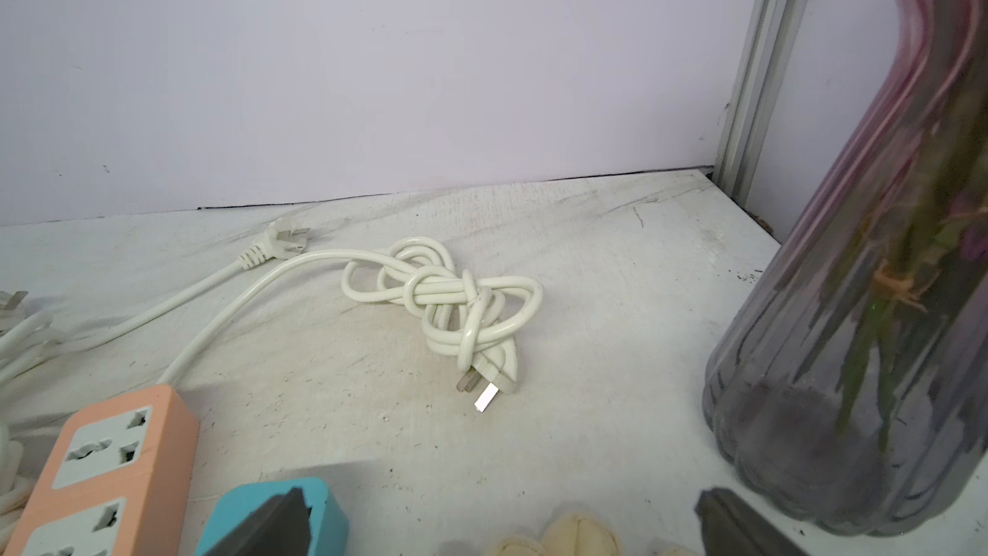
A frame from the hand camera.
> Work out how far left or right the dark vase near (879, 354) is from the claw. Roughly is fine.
Best guess: 6 in right.
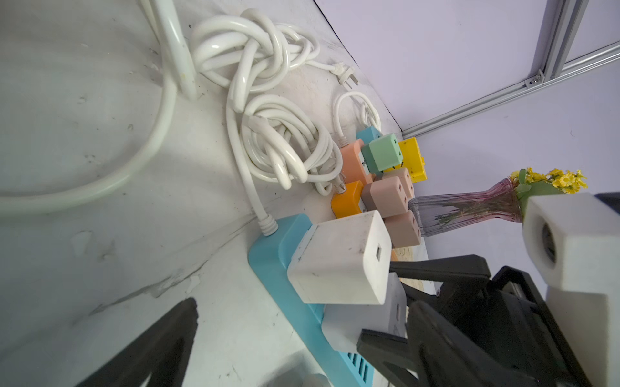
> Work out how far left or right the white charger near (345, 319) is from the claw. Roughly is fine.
Best guess: 1 in right.
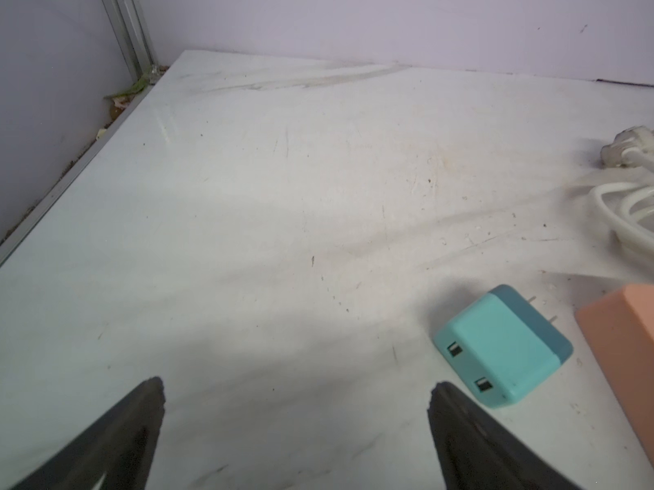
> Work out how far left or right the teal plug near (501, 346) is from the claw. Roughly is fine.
Best guess: 4 in right.
